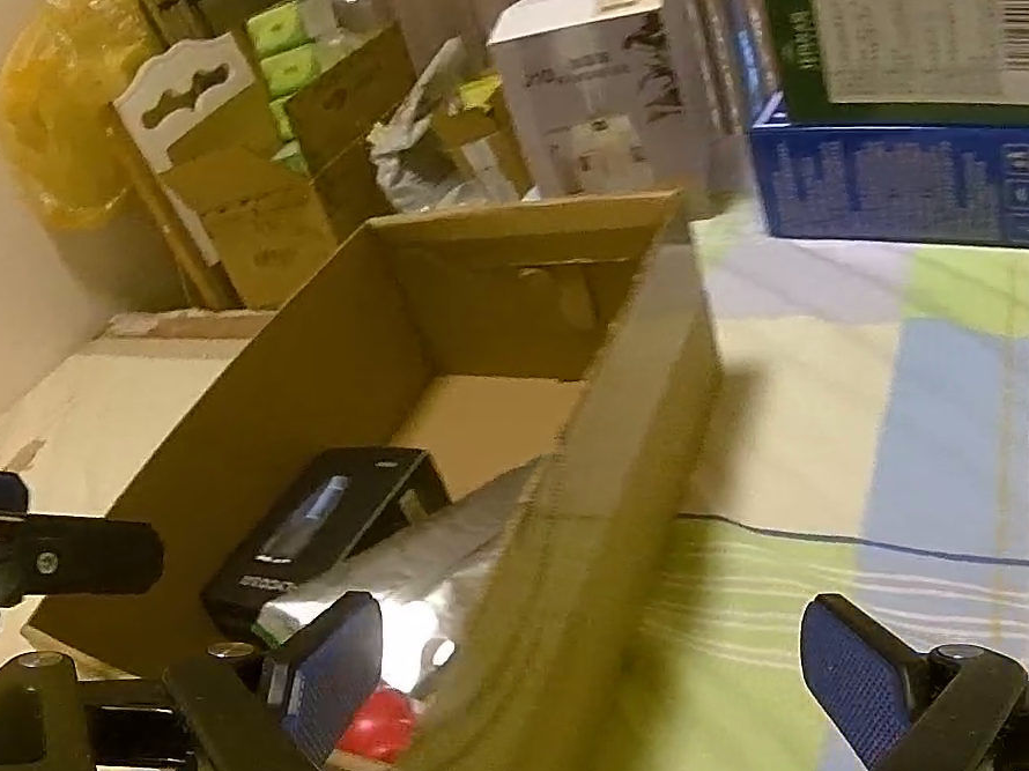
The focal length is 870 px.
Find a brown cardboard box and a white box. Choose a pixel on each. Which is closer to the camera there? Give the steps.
Brown cardboard box: at (278, 220), depth ≈ 125.9 cm
White box: at (598, 68), depth ≈ 60.2 cm
Comparison: 60.2 < 125.9
Closer: white box
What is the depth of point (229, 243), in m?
1.32
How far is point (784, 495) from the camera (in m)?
0.44
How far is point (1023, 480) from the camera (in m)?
0.40
